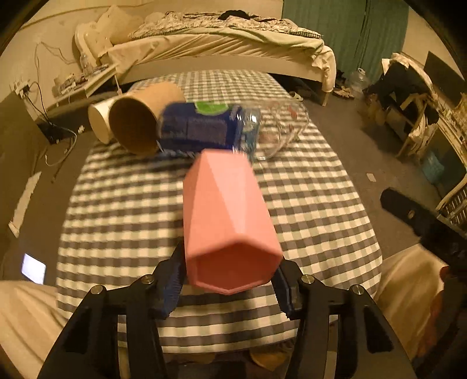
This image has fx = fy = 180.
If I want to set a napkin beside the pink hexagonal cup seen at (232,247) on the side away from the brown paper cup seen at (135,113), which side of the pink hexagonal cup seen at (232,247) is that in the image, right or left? right
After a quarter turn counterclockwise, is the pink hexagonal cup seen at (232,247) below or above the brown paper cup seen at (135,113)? above
